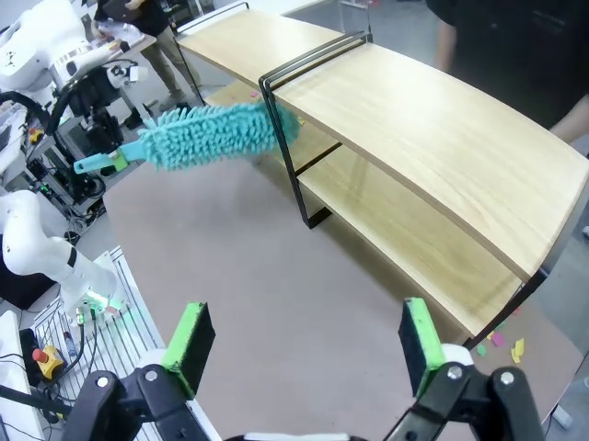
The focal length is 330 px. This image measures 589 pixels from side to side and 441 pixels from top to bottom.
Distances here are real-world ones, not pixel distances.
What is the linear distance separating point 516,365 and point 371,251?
0.36 metres

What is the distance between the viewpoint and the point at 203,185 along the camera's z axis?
856mm

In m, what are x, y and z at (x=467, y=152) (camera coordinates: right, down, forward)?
(0.185, -0.080, 0.317)

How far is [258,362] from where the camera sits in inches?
22.51

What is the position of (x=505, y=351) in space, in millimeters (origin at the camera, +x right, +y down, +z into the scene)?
(375, 222, 481)

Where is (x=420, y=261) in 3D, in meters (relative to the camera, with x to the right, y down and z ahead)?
(0.178, 0.049, 0.451)

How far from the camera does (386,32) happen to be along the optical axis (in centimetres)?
270.7

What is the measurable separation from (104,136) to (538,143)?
61.8cm

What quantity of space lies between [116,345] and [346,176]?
0.75 metres

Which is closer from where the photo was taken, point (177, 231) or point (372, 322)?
point (372, 322)

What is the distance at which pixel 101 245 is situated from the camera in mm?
2039

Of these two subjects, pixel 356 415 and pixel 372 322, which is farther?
pixel 372 322

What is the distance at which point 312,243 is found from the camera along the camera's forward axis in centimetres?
69.2

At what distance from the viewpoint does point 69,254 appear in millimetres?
730

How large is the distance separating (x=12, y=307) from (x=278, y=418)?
2.40 meters

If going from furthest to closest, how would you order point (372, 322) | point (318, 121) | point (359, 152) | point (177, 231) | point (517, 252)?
point (177, 231) > point (372, 322) > point (318, 121) > point (359, 152) > point (517, 252)

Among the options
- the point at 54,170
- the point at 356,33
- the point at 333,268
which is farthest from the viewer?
the point at 54,170

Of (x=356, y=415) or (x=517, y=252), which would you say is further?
(x=356, y=415)

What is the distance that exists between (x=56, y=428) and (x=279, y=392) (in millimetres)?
720

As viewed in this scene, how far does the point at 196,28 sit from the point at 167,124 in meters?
0.38

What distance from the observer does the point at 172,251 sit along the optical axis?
0.76m

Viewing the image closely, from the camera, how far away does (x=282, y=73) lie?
43.4cm

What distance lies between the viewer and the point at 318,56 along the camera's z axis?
45.0 cm
